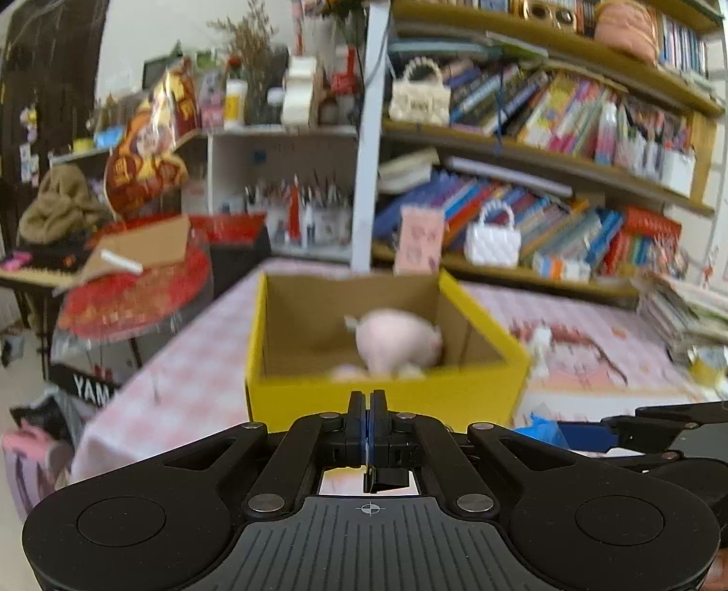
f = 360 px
[request] What is the distance between the camera and the surface at (557,525)?
[reply] 0.046 m
[request] How far back from the lens is the surface at (403,511)?
[reply] 0.055 m
[request] Verify: the surface at (422,521) has smaller depth from the camera than the surface at (440,123).
[reply] Yes
[request] How much extra depth does the surface at (228,296) have over the surface at (486,445)?
[reply] 0.540 m
[request] Next, the distance between the surface at (486,445) and the surface at (158,332).
[reply] 0.561 m
